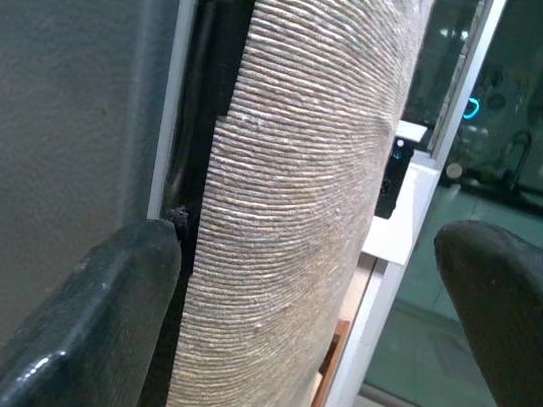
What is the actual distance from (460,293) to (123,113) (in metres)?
0.090

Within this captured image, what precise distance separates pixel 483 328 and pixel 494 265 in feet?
0.045

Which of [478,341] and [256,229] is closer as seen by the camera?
[478,341]

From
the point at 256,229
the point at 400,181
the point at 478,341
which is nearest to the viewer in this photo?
the point at 478,341

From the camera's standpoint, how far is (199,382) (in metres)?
0.124

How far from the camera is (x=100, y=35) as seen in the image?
99 mm

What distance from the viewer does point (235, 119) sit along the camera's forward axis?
97 millimetres

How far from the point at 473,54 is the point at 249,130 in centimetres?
104.1

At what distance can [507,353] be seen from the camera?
0.073m

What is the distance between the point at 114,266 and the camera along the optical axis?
70 millimetres

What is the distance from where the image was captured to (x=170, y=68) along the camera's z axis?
0.318 ft

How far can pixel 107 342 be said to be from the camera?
64 millimetres

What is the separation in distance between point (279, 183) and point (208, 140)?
0.069 feet

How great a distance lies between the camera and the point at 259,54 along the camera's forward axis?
91 millimetres

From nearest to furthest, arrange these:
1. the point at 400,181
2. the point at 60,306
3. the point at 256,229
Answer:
the point at 60,306, the point at 256,229, the point at 400,181

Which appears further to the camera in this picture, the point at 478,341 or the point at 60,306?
the point at 478,341

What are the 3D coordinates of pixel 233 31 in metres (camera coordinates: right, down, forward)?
(-0.008, -0.038, 0.091)

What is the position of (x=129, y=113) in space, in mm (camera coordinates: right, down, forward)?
(-35, -22, 102)

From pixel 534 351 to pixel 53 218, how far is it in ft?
0.387

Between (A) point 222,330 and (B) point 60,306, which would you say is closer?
(B) point 60,306

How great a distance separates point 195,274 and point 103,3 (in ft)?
0.228

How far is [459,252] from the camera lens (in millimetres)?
90

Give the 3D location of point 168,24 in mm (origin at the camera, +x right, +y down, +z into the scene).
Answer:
(-23, -41, 94)
